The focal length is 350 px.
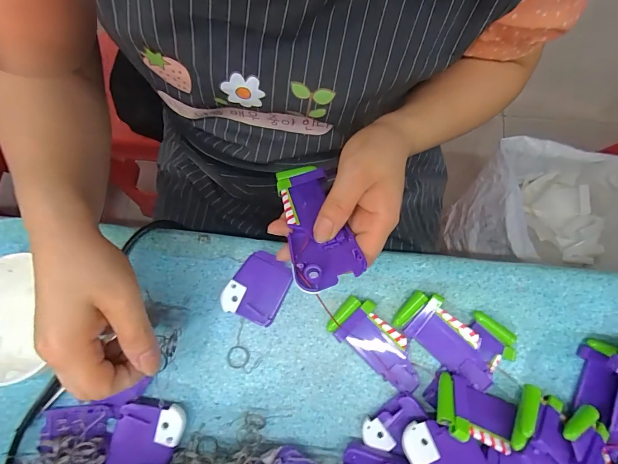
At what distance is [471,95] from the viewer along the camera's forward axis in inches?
12.94

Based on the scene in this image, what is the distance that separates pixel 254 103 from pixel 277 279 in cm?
15.4

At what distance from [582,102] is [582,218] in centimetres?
121.2

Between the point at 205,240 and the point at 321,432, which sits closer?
the point at 321,432

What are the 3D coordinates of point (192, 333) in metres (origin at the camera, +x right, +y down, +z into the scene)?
(-0.105, 0.091, 0.314)

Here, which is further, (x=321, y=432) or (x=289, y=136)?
(x=289, y=136)

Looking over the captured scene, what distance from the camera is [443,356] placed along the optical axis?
0.29 metres

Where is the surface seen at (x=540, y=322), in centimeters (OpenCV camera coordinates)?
(20.5, 8.0, 30.2)

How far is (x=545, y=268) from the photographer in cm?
31.3

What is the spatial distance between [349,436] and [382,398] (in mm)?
41

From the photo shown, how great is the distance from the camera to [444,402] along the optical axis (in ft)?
0.87

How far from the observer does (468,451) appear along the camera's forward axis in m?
0.25

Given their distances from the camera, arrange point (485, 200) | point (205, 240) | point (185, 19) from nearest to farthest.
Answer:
point (185, 19), point (205, 240), point (485, 200)

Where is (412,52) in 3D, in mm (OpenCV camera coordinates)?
(78, -136, 260)

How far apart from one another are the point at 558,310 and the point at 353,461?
0.22 meters

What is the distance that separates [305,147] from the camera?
1.181 feet

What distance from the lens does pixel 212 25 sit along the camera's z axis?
0.781ft

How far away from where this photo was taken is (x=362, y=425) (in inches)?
11.39

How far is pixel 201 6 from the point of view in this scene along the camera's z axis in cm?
22.7

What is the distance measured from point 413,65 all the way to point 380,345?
0.752 feet

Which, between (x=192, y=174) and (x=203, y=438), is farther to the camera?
(x=192, y=174)

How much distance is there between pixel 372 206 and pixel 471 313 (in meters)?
0.14

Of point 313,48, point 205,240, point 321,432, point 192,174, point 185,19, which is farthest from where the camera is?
point 192,174
